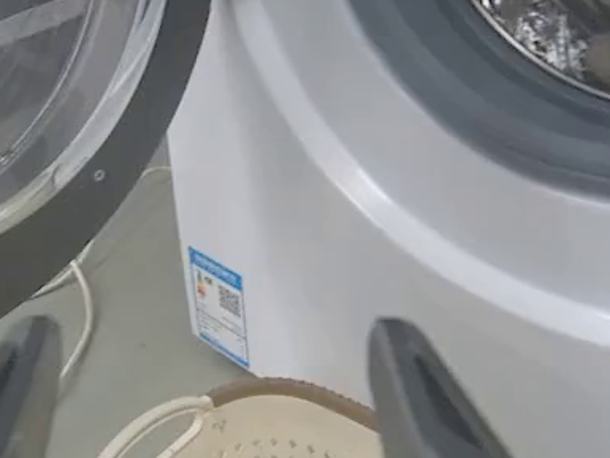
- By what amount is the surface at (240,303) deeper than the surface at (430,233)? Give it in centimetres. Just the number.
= 16.0
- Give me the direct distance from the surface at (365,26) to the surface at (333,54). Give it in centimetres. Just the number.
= 3.2
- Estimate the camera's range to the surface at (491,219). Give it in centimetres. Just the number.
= 48.1
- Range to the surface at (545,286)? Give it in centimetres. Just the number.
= 47.2
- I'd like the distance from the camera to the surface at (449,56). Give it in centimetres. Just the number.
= 47.0
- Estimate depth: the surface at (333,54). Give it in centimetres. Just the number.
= 51.0
